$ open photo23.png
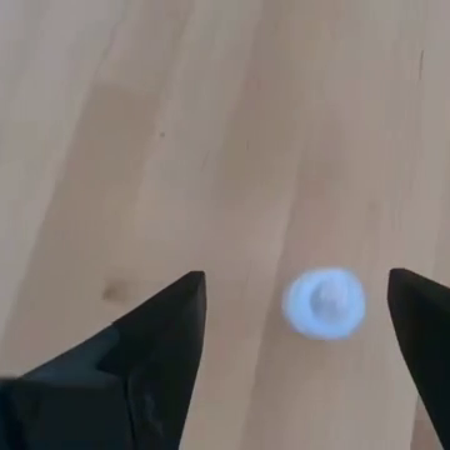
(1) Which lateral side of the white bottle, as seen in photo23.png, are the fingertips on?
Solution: left
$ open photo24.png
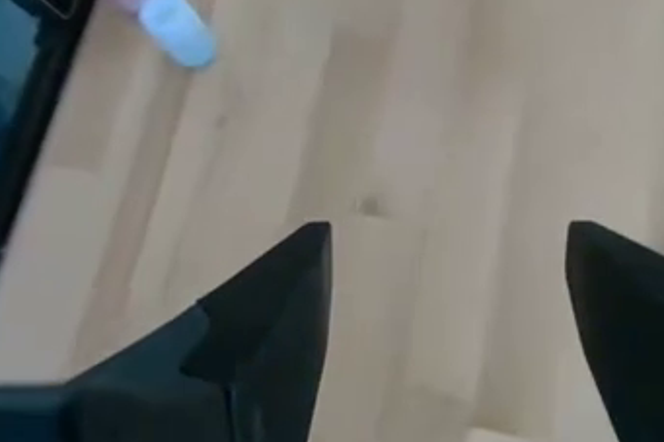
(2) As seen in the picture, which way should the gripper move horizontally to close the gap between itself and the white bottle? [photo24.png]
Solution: left
